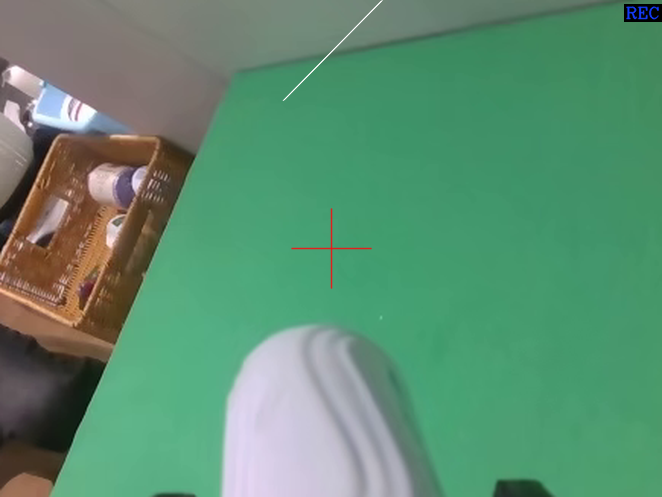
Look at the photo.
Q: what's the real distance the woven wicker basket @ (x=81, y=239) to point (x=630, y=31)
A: 1260 mm
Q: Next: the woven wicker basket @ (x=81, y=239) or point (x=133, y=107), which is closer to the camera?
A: point (x=133, y=107)
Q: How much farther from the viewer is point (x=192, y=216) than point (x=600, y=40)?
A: 253 mm
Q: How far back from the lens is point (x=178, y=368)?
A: 643 mm
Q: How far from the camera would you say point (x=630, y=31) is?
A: 466 mm
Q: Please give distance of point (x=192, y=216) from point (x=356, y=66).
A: 184 mm
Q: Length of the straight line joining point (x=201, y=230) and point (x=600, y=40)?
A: 344 mm
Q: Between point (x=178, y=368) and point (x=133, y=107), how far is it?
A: 474 mm
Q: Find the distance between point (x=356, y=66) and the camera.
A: 649 mm
